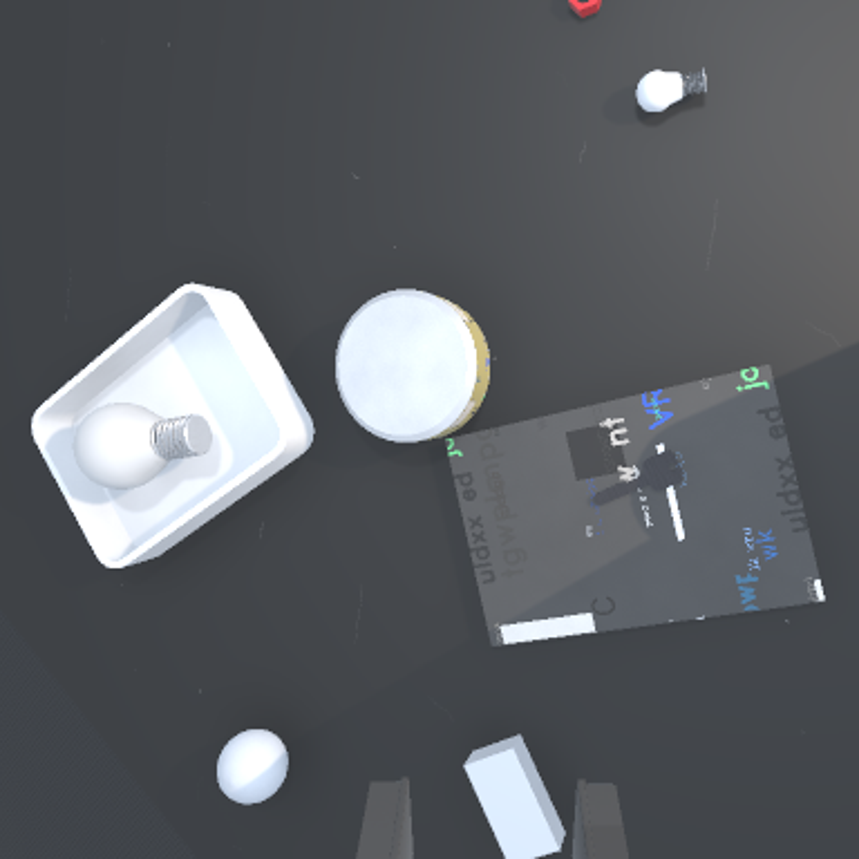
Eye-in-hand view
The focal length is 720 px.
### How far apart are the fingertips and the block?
Looks like 13.0 inches.

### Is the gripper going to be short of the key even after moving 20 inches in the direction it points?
no

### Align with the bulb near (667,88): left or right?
Should be right.

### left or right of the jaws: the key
I'm going with right.

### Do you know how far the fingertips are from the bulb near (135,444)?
15.4 inches away.

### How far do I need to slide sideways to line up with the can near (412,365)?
Estimate: 1.8 inches to the left.

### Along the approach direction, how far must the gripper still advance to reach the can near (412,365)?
I'd say 11.7 inches.

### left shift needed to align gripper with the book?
no

